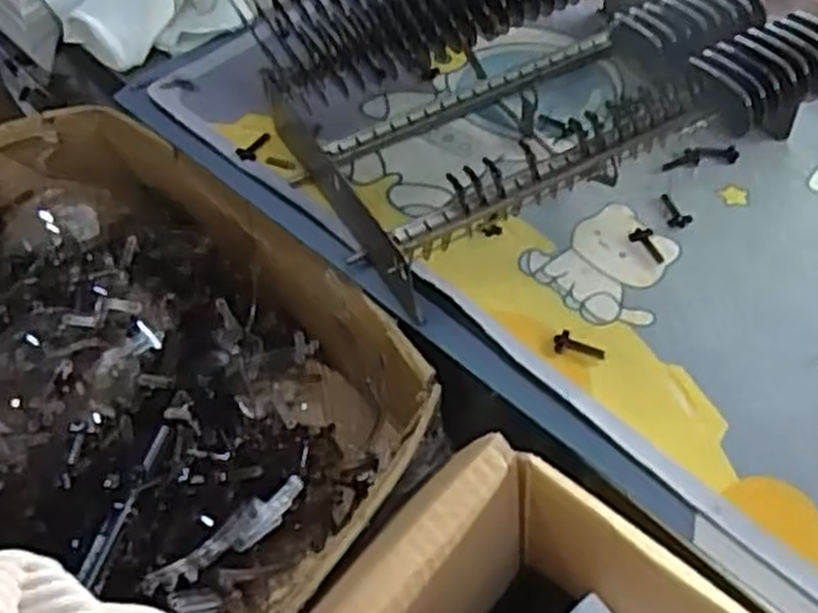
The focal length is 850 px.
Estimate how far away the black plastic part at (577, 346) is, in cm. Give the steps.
Opposite edges: (552, 343), (604, 351)
Actual size ≈ 3.0 cm
Apparent size = √((604 - 552)² + (351 - 343)²) = 53 px
Depth = focal length × actual size / apparent size = 850 × 3.0 / 53 = 48.1 cm
